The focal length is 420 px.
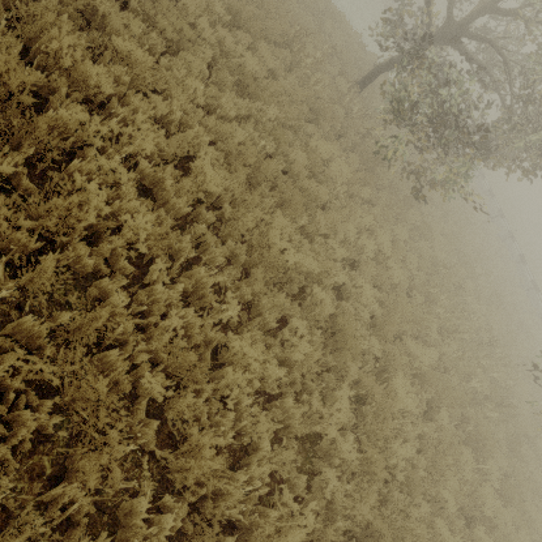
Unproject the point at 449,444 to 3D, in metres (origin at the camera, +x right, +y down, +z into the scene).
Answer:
(3.52, 3.31, 8.40)

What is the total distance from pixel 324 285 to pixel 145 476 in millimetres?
4013

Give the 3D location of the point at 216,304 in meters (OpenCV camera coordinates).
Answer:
(-0.66, 0.38, 5.43)

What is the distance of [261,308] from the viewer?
614 centimetres

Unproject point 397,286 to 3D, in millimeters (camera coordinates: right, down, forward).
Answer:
(3208, 340, 10383)

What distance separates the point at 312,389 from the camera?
6.36 metres

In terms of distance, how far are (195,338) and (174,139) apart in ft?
9.03

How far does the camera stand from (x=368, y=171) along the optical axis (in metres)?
12.2

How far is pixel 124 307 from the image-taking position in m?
4.75

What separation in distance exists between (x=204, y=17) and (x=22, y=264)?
243 inches

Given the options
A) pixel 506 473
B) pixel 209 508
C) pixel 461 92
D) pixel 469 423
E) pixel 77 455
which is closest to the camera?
pixel 77 455

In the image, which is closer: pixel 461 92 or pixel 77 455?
pixel 77 455

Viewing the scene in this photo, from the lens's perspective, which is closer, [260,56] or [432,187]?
[260,56]

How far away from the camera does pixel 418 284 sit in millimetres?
11226

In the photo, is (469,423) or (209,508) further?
(469,423)

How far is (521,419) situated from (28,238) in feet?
46.7

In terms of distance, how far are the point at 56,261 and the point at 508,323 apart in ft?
61.1

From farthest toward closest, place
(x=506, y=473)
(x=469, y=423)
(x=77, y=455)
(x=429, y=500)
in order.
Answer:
(x=506, y=473) → (x=469, y=423) → (x=429, y=500) → (x=77, y=455)

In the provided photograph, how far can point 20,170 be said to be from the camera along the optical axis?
3.92m

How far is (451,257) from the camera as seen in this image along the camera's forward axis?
15154 millimetres

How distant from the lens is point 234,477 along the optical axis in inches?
186

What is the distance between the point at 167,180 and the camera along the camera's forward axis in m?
5.46

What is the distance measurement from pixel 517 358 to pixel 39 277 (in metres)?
17.6
